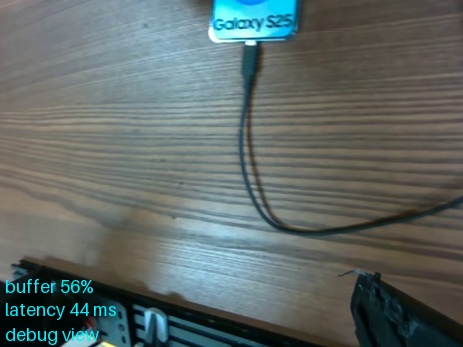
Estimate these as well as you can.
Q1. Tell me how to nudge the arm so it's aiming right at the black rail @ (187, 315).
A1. 0.017 meters to the left and 0.210 meters down.

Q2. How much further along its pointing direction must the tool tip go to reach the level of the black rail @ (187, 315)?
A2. That'd be 0.171 meters.

